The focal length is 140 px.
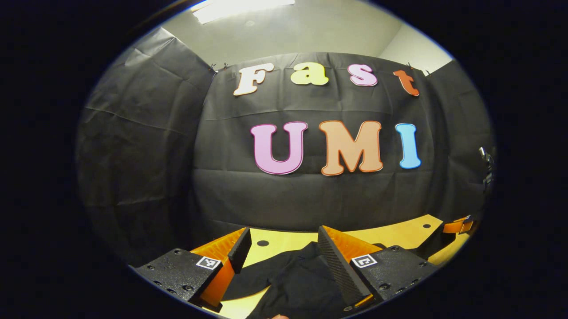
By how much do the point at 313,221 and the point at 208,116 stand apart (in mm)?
990

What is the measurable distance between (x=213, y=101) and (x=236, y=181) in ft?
2.243

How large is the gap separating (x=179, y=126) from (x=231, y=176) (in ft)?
1.501

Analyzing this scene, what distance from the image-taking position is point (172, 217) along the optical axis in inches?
20.16

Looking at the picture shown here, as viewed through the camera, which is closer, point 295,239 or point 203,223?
point 295,239

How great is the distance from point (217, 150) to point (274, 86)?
564 millimetres

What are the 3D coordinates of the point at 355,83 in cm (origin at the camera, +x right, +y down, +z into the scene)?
(41.8, -52.3, 62.4)

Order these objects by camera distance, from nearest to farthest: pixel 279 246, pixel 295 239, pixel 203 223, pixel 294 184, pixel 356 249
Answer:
pixel 356 249 < pixel 279 246 < pixel 295 239 < pixel 294 184 < pixel 203 223

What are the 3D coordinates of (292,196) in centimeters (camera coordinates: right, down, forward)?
(4.1, 19.2, 66.9)

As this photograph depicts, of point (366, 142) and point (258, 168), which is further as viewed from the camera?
point (258, 168)

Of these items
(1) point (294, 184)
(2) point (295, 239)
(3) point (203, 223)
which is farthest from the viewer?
(3) point (203, 223)

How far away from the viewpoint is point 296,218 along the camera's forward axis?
25.95 inches

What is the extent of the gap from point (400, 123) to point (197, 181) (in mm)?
1291

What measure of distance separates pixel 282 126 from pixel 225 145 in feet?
1.196

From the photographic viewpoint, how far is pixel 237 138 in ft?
2.544

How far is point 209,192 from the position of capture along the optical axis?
2.479 feet

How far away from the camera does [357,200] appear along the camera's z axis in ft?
1.962

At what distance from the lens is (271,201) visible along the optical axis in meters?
0.687

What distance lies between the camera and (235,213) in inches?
28.29

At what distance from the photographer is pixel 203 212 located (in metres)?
0.759

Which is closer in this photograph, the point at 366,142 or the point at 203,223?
the point at 366,142

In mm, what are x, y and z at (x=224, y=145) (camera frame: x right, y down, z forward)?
(-358, -106, 788)

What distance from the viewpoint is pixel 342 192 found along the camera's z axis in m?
0.618
